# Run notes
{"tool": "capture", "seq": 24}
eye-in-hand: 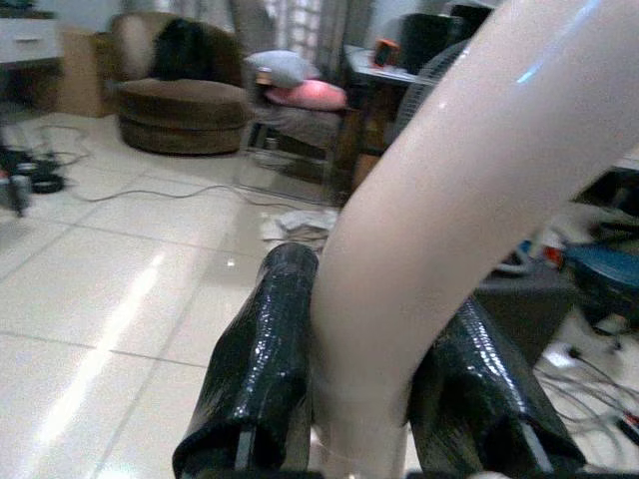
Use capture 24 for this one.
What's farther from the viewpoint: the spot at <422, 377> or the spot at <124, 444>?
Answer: Between the spot at <422, 377> and the spot at <124, 444>, the one lying at greater depth is the spot at <124, 444>.
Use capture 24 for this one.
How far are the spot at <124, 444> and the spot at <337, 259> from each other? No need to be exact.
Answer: The straight-line distance between the spot at <124, 444> and the spot at <337, 259> is 0.93 m.
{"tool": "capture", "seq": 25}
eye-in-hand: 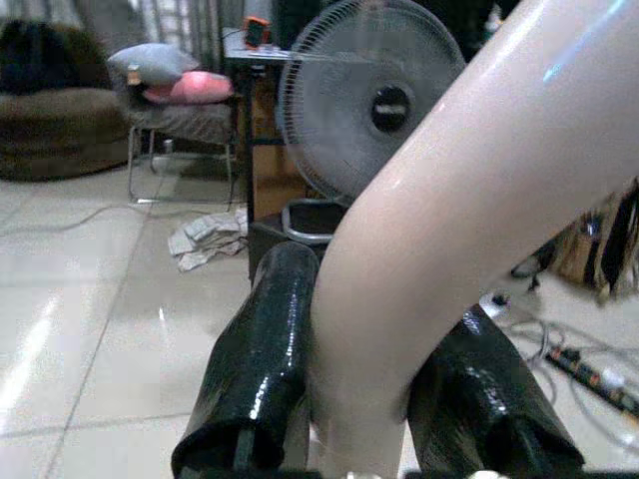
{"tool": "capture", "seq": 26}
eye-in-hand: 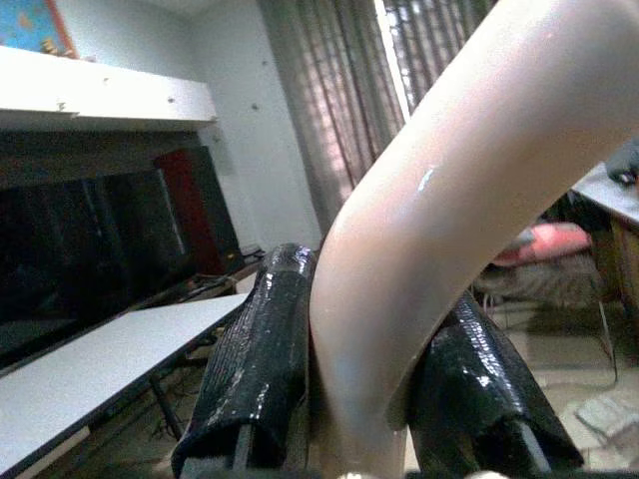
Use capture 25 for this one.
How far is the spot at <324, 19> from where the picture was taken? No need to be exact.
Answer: Seen from the camera, the spot at <324, 19> lies at a depth of 0.77 m.
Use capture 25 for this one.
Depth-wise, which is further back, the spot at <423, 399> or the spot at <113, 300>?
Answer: Depth comparison of the spot at <423, 399> and the spot at <113, 300>: the farther is the spot at <113, 300>.
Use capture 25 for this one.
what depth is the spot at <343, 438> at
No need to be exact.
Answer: The spot at <343, 438> appears at a camera distance of 0.07 m.
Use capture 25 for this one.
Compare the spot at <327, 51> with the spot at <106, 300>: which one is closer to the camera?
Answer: Looking at the spot at <327, 51> and the spot at <106, 300>, what sits nearer the lens is the spot at <327, 51>.
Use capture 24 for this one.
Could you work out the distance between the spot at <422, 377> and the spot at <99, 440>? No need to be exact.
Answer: distance from the spot at <422, 377> to the spot at <99, 440> is roughly 0.94 m
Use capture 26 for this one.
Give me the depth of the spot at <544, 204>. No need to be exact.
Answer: From the lens, the spot at <544, 204> is about 0.06 m away.
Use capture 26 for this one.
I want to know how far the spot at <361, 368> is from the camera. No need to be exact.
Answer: The spot at <361, 368> lies at roughly 0.06 m from the camera.
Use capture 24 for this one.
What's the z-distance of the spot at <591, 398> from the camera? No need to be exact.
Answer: The image puts the spot at <591, 398> at a depth of 1.08 m.
